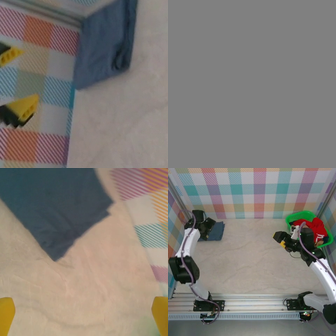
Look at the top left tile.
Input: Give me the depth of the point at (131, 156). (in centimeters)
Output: 55.9 cm
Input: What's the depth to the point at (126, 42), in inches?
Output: 24.9 in
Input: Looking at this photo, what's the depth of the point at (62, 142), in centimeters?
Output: 87.9 cm
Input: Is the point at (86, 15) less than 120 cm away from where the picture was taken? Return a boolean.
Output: true
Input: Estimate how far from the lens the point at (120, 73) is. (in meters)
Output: 0.633 m
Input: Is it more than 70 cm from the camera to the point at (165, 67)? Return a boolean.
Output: false
